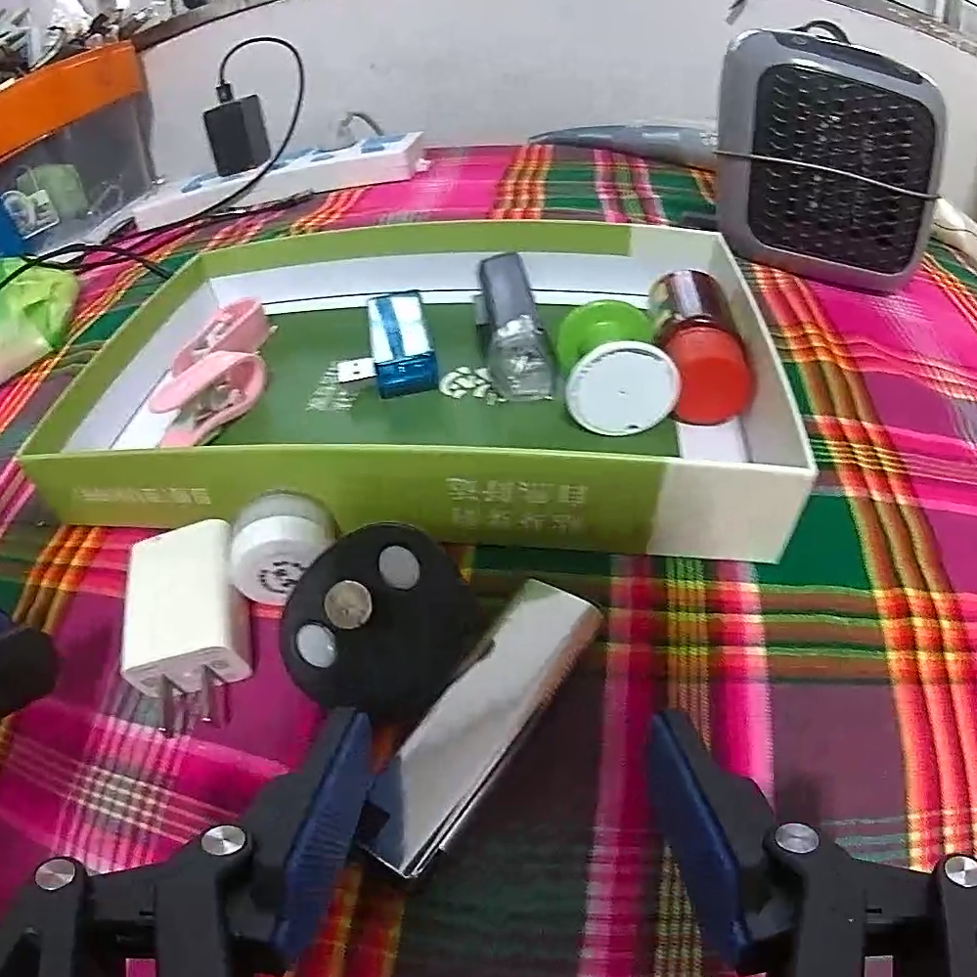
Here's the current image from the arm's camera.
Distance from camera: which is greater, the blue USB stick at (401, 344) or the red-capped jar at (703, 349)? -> The blue USB stick.
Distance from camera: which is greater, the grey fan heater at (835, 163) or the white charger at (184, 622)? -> The grey fan heater.
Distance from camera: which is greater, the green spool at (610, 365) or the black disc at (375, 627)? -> The green spool.
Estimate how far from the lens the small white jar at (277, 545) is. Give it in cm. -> 13.4 centimeters.
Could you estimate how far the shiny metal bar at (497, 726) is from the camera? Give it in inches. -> 4.8 inches.
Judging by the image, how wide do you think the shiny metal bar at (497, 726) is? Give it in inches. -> 0.7 inches.
